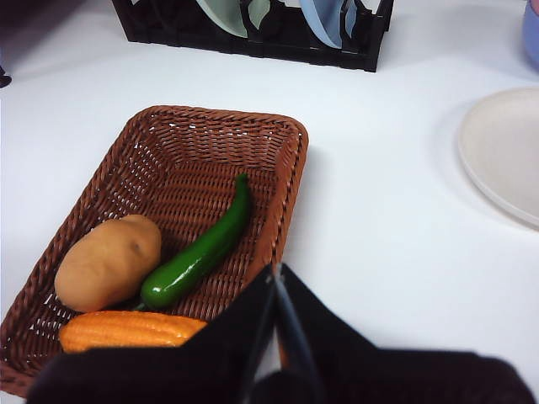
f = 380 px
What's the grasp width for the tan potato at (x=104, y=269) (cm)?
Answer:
6.1 cm
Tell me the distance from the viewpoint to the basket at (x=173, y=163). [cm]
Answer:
43.9 cm
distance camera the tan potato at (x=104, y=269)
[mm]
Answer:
291 mm
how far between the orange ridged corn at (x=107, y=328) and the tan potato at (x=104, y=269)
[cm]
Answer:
4.4 cm
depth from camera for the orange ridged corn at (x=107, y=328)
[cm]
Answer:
28.4 cm
